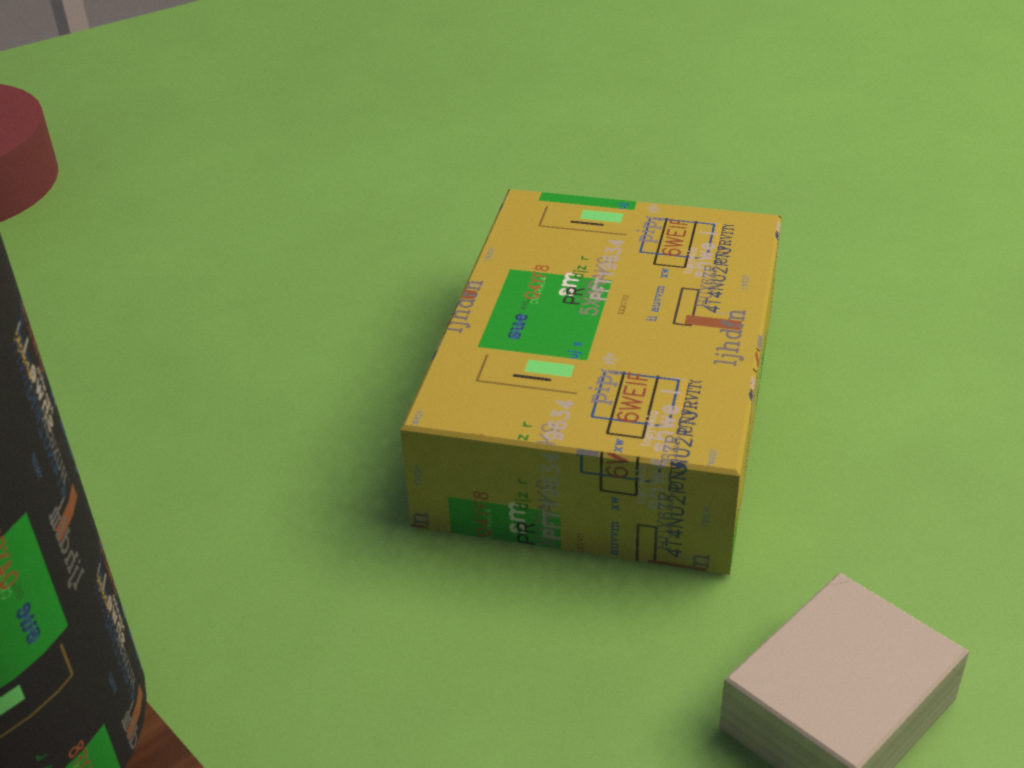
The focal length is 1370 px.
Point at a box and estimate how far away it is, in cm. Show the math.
Pixel: (598, 381)
Endpoints: (437, 347), (757, 395)
Apparent size = √((757 − 437)² + (395 − 347)²) = 324 px
Actual size ≈ 6.8 cm
Depth = focal length × actual size ÷ apparent size = 1370 × 6.8 ÷ 324 = 28.8 cm
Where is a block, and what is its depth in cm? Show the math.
Pixel: (842, 683)
Endpoints: (778, 629), (909, 749)
Apparent size = √((909 − 778)² + (749 − 629)²) = 178 px
Actual size ≈ 3.0 cm
Depth = focal length × actual size ÷ apparent size = 1370 × 3.0 ÷ 178 = 23.1 cm
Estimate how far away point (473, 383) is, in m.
0.283
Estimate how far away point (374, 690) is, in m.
0.259
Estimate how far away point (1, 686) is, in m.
0.204
